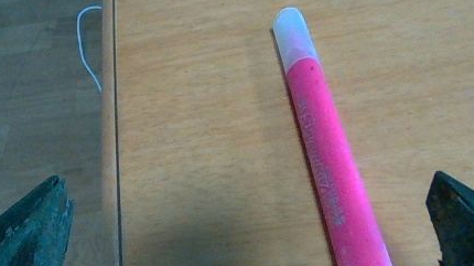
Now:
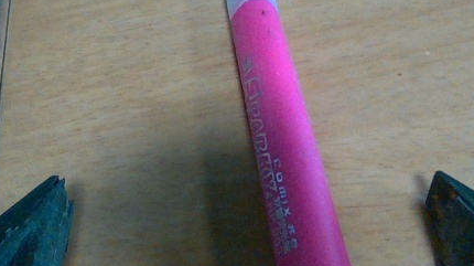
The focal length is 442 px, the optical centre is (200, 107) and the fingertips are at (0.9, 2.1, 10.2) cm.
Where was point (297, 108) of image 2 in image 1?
[339, 133]
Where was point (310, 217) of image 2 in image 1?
[353, 202]
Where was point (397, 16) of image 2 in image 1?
[407, 71]
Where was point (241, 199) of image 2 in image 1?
[301, 196]
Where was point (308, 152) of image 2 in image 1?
[349, 162]
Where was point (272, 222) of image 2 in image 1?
[326, 207]
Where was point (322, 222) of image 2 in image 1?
[362, 205]
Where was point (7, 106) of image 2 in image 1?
[123, 131]
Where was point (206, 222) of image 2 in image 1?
[277, 211]
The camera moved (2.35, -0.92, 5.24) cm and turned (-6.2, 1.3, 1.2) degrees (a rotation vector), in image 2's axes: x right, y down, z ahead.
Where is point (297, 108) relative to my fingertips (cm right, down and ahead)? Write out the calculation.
In image 1: (339, 133)
Lens distortion: small
Corrected for the turn = (339, 133) rotated by (6.2, -1.3, -1.2) degrees = (328, 82)
Disparity in x = 328 − 297 = 31 px
Pixels from centre = 328 − 200 = 128 px
Depth = (focal length × move right − pixels from centre × move ahead) / disparity = (442 × 2.35 − 128 × 5.24) / 31 = (1038.7 − 670.72) / 31 = 367.98 / 31 = 11.9 cm
Right of the camera = (x − centre x) × depth / focal length = (297 − 200) × 11.9 / 442 = 2.6 cm
Down from the camera = (y − centre y) × depth / focal length = (108 − 107) × 11.9 / 442 = 0.0 cm
Offset = (right, down, depth) − fingertips = (2.6, 0.0, 11.9) − (0.9, 2.1, 10.2) = (1.7, -2.1, 1.7) cm
If I closed now, would that point be between the fingertips? no
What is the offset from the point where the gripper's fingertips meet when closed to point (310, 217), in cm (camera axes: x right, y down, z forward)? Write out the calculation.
In image 1: (353, 202)
Lens distortion: small
Corrected for the turn = (353, 202) rotated by (6.2, -1.3, -1.2) degrees = (341, 149)
Disparity in y = 149 − 217 = -68 px
Pixels from centre = 149 − 107 = 42 px
Depth = (focal length × move down − pixels from centre × move ahead) / disparity = (442 × (-0.92) − 42 × 5.24) / (-68) = (-406.64 − 220.08) / (-68) = -626.72 / (-68) = 9.2 cm
Right of the camera = (x − centre x) × depth / focal length = (310 − 200) × 9.2 / 442 = 2.3 cm
Down from the camera = (y − centre y) × depth / focal length = (217 − 107) × 9.2 / 442 = 2.3 cm
Offset = (right, down, depth) − fingertips = (2.3, 2.3, 9.2) − (0.9, 2.1, 10.2) = (1.4, 0.2, -1.0) cm
If I closed now, would that point be between the fingertips? yes
